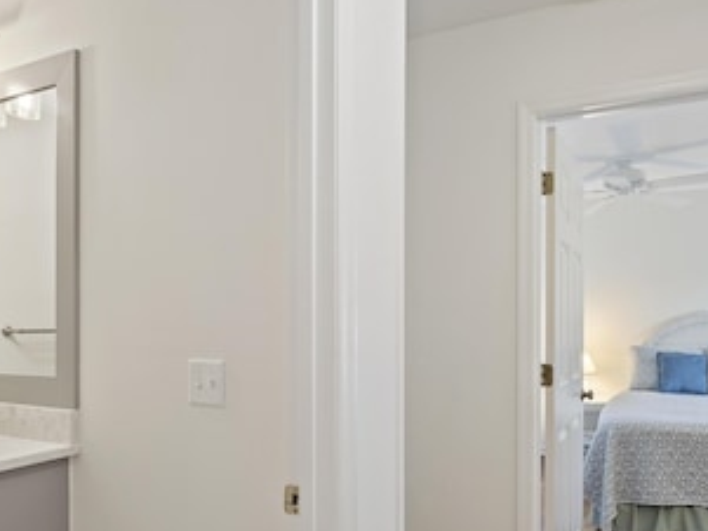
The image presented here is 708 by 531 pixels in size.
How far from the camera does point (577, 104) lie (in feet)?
7.35

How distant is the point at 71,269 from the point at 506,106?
159 cm

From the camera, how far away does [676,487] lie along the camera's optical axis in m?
3.33

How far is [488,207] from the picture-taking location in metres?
2.37

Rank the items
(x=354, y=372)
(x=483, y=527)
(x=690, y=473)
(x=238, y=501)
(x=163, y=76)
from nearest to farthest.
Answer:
(x=354, y=372), (x=238, y=501), (x=163, y=76), (x=483, y=527), (x=690, y=473)

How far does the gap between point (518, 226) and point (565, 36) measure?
68 centimetres

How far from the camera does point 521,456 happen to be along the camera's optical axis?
218cm

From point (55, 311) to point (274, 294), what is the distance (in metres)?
0.83

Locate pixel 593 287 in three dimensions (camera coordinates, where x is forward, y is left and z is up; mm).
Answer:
(5995, -2329, -241)

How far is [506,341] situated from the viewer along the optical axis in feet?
7.46

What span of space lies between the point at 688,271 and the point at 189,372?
5.29 m

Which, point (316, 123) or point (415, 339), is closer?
point (316, 123)

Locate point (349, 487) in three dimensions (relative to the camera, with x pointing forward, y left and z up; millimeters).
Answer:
(1200, 8, -444)

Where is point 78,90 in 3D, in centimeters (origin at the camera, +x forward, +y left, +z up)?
(194, 80, 50)

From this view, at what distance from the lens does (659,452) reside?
342cm

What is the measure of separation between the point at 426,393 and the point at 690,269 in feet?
13.9

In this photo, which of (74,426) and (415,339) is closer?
(74,426)

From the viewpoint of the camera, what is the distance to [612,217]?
6021 millimetres

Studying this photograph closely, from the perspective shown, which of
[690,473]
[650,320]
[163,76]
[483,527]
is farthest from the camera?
[650,320]

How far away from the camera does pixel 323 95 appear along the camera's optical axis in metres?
1.28

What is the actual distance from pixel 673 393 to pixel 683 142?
204cm

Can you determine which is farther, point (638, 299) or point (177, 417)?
point (638, 299)

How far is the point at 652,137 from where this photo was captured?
4.00 metres
